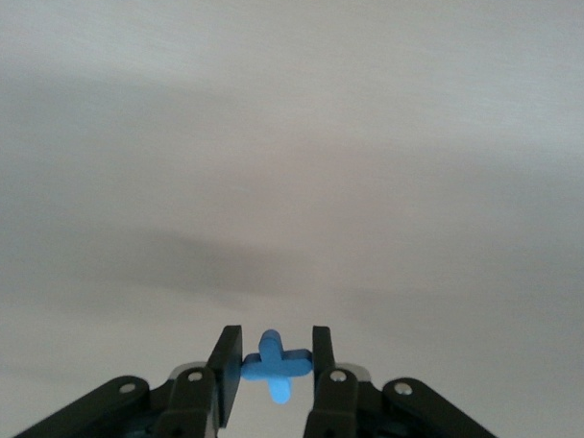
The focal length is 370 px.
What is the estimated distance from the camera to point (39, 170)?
8.73 inches

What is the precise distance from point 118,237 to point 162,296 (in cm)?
4.6

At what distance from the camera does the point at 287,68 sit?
197 millimetres

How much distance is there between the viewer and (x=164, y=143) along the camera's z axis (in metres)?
0.212

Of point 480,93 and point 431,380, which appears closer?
point 480,93

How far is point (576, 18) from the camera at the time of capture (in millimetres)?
181

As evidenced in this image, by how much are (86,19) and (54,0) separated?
1.8cm

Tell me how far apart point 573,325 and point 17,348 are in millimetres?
373

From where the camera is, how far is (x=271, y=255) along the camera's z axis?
22.9 cm

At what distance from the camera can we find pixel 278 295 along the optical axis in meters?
0.237

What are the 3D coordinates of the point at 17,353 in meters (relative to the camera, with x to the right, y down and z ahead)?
(-0.193, 0.095, 0.263)

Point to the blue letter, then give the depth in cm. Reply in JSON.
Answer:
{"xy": [276, 365], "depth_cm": 13.9}

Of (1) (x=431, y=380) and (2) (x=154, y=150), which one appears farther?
(1) (x=431, y=380)

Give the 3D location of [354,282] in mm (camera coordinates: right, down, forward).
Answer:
(39, 40, 232)

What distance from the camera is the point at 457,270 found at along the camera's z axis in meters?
0.226

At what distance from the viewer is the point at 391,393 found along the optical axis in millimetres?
107

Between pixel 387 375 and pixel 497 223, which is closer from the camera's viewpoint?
pixel 497 223

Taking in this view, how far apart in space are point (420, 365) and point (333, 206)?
126 millimetres
